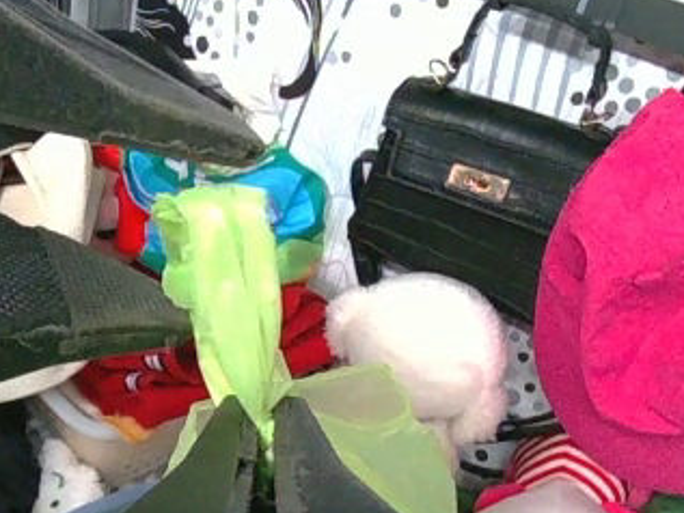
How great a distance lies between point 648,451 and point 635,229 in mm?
174

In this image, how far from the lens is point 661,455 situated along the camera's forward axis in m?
0.55

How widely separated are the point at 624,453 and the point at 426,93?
0.28 m

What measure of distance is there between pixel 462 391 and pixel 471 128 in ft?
0.60

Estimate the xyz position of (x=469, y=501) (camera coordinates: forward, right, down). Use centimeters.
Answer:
(67.4, 10.1, 19.7)

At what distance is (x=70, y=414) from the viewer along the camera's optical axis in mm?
556

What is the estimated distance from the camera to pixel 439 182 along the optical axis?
611mm

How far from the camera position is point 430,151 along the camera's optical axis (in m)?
0.61

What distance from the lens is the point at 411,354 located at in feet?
1.94

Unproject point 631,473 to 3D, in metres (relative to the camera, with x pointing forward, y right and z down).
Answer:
(0.590, 0.198, 0.150)

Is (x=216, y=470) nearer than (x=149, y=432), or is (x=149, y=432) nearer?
(x=216, y=470)

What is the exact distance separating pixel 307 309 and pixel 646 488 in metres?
0.28

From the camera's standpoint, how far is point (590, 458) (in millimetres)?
617

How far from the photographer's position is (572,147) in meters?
0.58

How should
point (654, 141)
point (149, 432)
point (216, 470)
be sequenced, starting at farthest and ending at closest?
point (149, 432), point (654, 141), point (216, 470)

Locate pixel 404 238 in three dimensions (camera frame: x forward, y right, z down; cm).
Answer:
(65.1, 4.6, -1.3)

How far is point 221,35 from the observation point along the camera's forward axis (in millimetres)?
773

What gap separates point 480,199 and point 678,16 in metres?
0.16

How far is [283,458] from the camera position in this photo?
0.353ft

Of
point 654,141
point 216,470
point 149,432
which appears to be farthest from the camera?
point 149,432

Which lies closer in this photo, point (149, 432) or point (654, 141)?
point (654, 141)

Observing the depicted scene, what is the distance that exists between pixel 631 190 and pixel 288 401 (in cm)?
38.1
